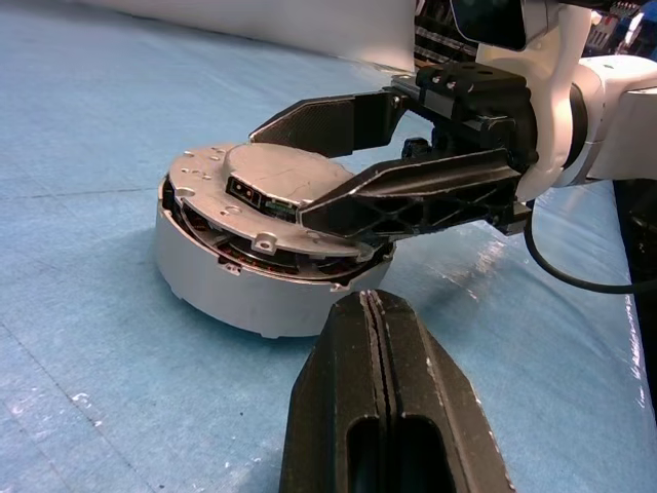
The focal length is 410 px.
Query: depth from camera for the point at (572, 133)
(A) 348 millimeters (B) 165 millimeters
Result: B
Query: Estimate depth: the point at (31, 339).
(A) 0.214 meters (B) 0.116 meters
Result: B
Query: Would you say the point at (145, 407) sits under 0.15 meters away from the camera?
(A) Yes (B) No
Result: A
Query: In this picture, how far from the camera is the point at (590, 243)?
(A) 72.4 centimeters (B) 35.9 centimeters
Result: B
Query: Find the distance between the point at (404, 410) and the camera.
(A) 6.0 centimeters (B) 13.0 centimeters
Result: A
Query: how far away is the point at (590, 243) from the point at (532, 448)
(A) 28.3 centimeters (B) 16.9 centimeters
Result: A
